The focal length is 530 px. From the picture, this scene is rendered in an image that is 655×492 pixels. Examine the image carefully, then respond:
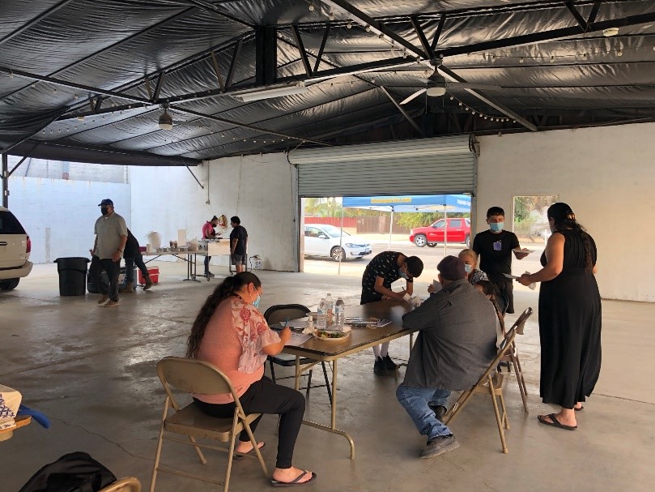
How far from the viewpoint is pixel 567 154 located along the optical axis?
9.92m

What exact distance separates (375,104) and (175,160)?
6534 millimetres

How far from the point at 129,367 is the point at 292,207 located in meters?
9.22

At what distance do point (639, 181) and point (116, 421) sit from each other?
30.0 feet

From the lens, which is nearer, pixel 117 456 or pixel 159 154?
pixel 117 456

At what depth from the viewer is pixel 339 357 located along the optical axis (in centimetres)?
299

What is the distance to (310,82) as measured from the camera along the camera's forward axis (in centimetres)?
667

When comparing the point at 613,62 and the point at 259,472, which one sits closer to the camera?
the point at 259,472

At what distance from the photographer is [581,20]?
4680 millimetres

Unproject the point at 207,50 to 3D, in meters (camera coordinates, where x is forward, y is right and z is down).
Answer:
(7.20, -1.62, -2.63)

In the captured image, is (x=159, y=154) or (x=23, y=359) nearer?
(x=23, y=359)

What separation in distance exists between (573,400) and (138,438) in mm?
2874

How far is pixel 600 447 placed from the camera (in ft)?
10.9

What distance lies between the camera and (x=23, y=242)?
9.12 m

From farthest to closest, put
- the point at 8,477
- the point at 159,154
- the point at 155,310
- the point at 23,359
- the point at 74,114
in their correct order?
1. the point at 159,154
2. the point at 74,114
3. the point at 155,310
4. the point at 23,359
5. the point at 8,477

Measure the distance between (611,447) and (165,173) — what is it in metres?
15.7

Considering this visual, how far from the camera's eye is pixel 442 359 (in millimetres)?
3199

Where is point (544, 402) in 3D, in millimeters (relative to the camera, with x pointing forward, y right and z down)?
(3648, 1485, 1069)

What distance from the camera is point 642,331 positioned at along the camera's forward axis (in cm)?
684

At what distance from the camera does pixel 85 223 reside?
55.2 ft

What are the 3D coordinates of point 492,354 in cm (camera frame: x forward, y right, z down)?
(331, 102, 67)

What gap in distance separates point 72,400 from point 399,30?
4912mm

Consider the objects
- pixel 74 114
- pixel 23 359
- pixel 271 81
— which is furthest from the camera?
pixel 74 114
